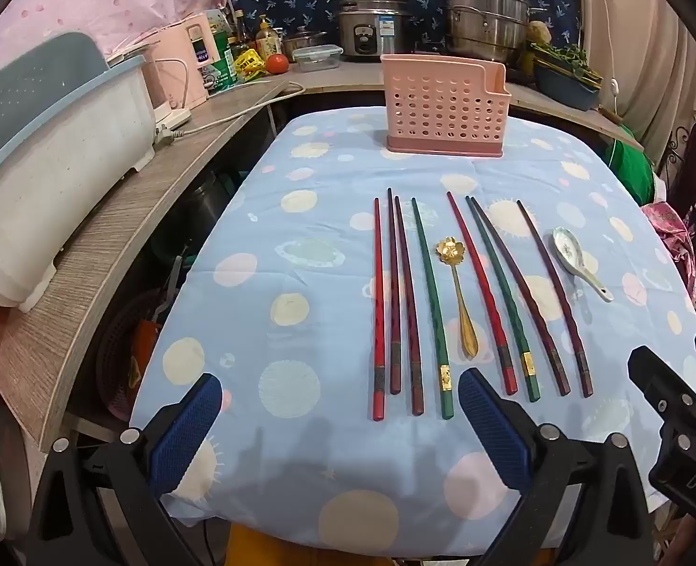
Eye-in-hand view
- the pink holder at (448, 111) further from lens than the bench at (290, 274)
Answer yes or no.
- yes
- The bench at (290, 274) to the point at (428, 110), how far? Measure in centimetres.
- approx. 29.3 cm
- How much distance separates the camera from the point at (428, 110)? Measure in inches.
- approx. 13.4 in
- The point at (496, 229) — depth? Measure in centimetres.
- approx. 28.3 cm
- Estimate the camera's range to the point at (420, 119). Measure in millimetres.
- approx. 354 mm
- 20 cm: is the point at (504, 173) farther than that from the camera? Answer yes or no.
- yes
